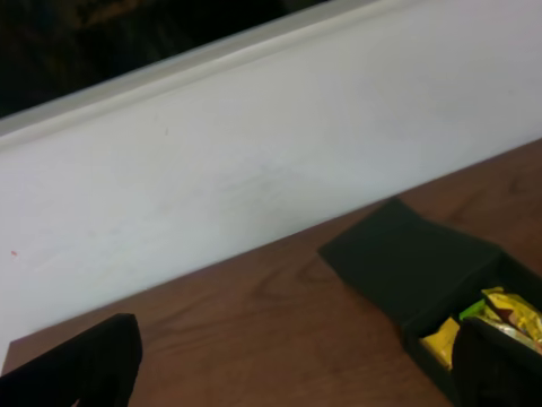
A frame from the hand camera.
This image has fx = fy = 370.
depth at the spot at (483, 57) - 62.3 centimeters
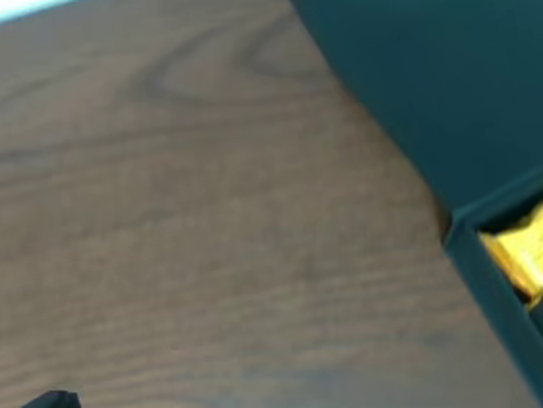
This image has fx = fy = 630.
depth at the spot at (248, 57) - 50.9 centimeters
